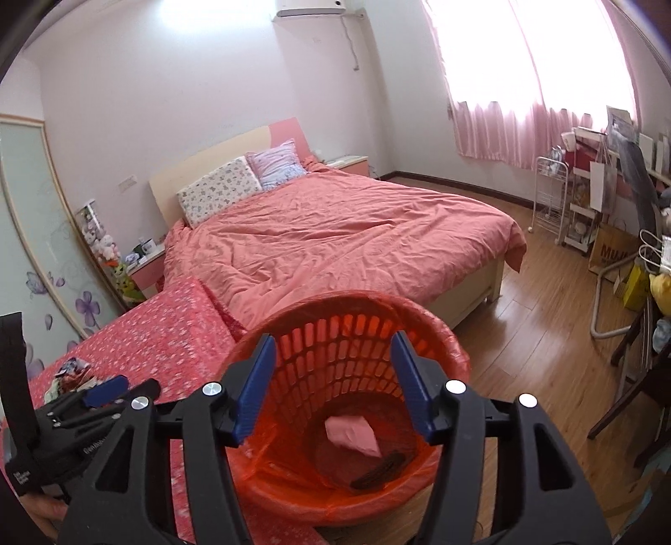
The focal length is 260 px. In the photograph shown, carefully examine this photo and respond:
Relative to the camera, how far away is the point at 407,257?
74.3cm

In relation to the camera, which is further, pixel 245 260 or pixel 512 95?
pixel 512 95

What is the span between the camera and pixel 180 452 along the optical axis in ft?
0.57

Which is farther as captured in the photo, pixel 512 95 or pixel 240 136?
pixel 240 136

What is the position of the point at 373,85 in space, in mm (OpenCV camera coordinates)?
(430, -2079, 2284)

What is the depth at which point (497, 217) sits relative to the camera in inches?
32.62

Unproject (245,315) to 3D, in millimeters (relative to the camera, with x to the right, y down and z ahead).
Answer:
(-255, 119, 699)

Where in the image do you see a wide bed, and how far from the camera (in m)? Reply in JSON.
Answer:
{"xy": [336, 234], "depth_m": 1.034}

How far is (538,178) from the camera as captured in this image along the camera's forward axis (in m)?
1.39

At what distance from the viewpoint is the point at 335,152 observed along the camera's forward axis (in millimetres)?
2427

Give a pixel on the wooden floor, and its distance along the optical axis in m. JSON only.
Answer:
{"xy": [544, 336], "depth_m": 0.816}

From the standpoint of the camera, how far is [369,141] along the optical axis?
8.398 ft

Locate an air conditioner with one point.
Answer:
(310, 7)

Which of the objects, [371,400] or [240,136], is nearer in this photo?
[371,400]

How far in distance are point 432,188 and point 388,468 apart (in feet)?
8.24

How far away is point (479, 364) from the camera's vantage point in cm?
84.6

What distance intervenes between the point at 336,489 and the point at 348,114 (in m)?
2.83

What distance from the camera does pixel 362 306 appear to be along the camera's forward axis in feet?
1.04

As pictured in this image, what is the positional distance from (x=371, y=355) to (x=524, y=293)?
1118 millimetres

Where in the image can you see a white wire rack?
[548, 193]

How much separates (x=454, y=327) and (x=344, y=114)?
2301mm
